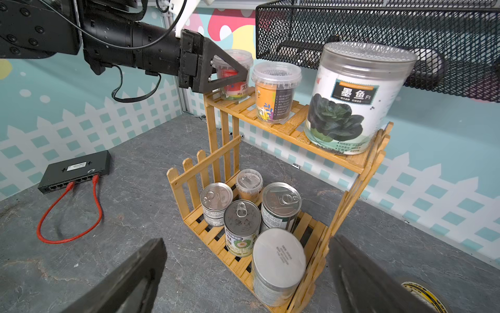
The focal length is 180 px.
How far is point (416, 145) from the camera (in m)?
0.420
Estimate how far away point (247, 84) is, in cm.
32.1
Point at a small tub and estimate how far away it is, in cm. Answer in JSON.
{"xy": [276, 77], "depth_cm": 22.2}
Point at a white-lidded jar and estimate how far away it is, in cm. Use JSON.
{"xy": [363, 72], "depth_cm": 16.0}
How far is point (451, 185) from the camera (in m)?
0.413
